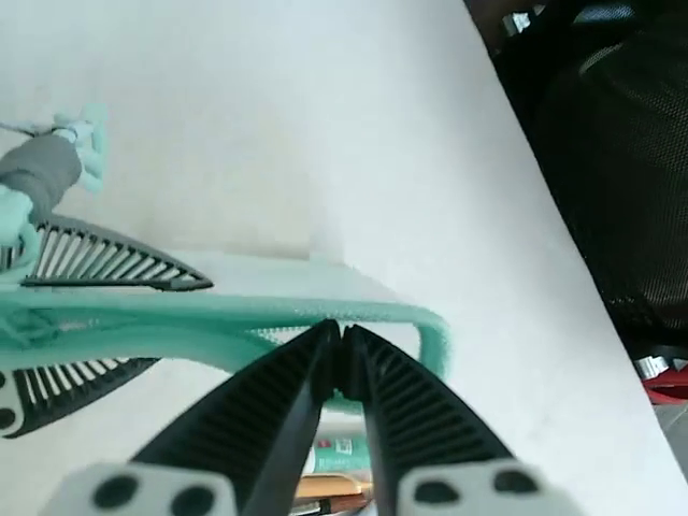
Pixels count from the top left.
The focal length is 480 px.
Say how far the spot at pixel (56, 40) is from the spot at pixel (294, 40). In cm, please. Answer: About 13.3 centimetres
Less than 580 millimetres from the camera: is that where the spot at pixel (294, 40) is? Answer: Yes
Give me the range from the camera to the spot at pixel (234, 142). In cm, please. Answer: About 29.3 centimetres
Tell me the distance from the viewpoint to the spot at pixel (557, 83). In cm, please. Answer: About 38.1 centimetres
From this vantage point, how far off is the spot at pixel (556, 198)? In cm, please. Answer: About 37.8 centimetres
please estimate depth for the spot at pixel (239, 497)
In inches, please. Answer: About 2.9 inches
